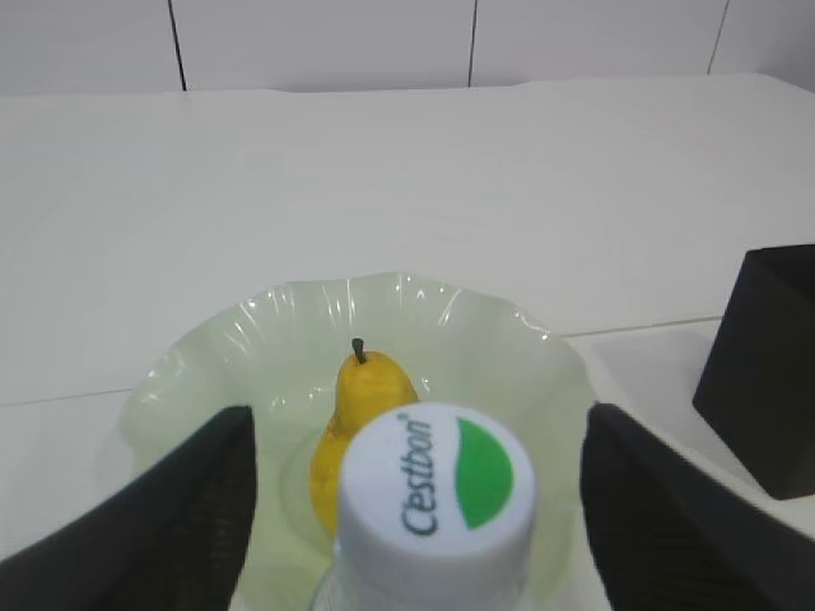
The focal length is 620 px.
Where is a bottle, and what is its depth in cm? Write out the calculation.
Location: (439, 495)
Edges: (339, 507), (535, 507)
Size in pixels = 535 - 339 = 196 px
Actual size ≈ 2.9 cm
Distance = focal length × actual size / size in pixels = 620 × 2.9 / 196 = 9.2 cm
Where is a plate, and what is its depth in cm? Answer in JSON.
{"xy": [467, 346], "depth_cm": 35.7}
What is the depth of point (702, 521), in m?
0.079
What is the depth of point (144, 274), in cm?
47.5
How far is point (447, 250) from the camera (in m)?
0.517
